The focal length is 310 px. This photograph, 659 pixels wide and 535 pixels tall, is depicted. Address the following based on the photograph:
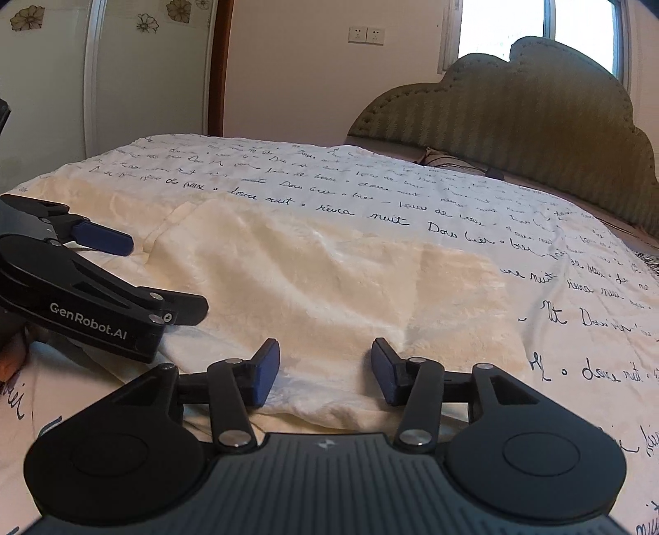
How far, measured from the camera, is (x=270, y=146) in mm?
660

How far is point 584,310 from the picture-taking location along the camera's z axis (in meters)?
0.21

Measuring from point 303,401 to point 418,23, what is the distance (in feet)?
5.31

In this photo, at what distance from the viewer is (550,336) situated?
0.18 meters

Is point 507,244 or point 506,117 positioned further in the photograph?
point 506,117

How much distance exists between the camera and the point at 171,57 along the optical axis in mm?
996

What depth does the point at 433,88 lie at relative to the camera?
3.795 feet

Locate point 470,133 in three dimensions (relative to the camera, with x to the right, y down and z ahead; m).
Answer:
(0.661, -0.670, 1.209)

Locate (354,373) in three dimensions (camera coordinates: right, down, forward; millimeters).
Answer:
(12, 47, 145)

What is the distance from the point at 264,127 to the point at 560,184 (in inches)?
62.40

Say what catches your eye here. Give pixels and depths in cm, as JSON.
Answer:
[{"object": "bedspread", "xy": [535, 230], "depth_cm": 37.7}, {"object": "pants", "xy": [321, 279], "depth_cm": 19.7}]

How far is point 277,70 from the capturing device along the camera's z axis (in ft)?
4.29

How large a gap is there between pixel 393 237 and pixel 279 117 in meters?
1.44

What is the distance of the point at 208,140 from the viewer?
2.221 feet

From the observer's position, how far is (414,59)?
114.0 cm

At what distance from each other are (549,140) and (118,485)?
5.507 ft

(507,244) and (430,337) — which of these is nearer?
(430,337)

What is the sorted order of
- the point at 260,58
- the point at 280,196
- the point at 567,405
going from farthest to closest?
the point at 260,58, the point at 280,196, the point at 567,405
